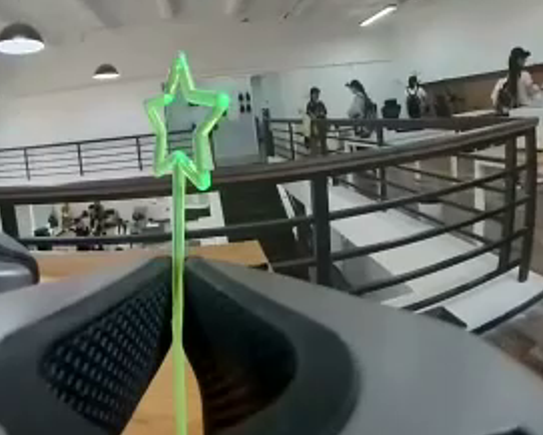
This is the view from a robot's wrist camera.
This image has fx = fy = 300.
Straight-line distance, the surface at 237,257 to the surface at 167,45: 6.17 metres.
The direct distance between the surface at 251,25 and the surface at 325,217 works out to 6.04 metres.
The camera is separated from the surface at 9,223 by 1.00 metres.
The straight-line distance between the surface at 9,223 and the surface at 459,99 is 6.40 metres.
